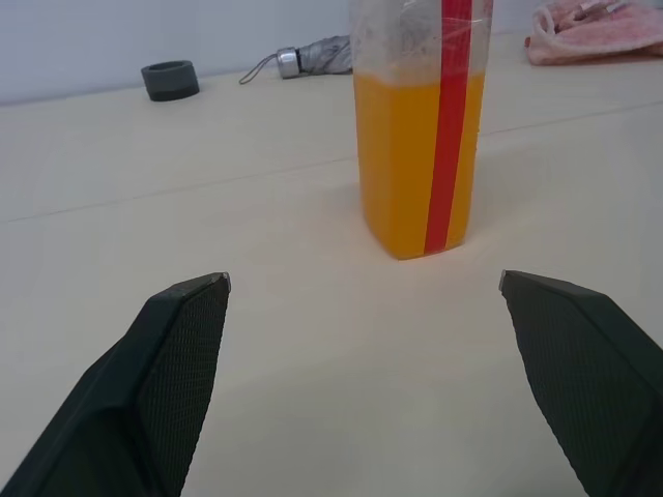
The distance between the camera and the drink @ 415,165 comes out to 0.17 metres.
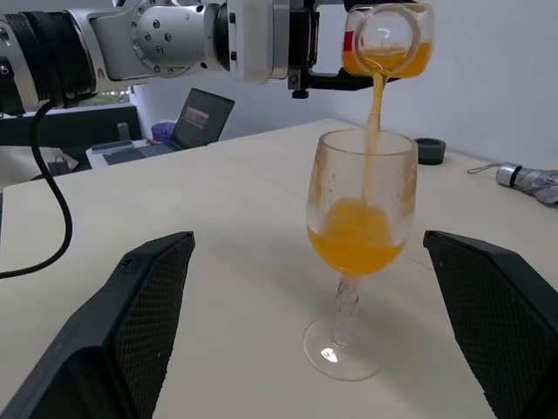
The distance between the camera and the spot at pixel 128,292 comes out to 0.07 metres.
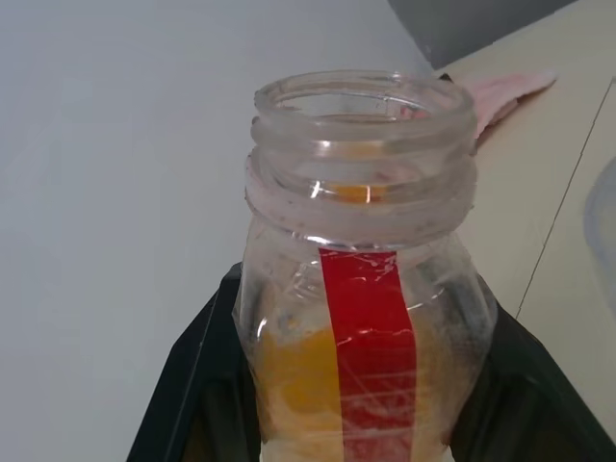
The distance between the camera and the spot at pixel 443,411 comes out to 0.06 metres.
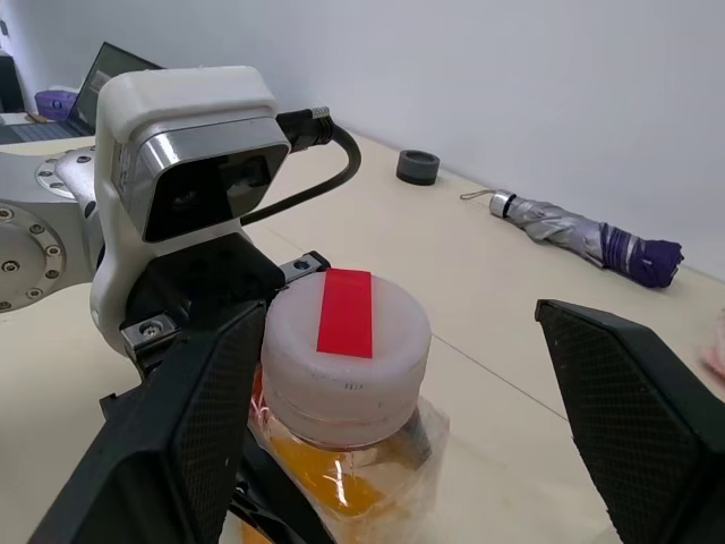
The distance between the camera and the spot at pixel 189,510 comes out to 0.06 metres.
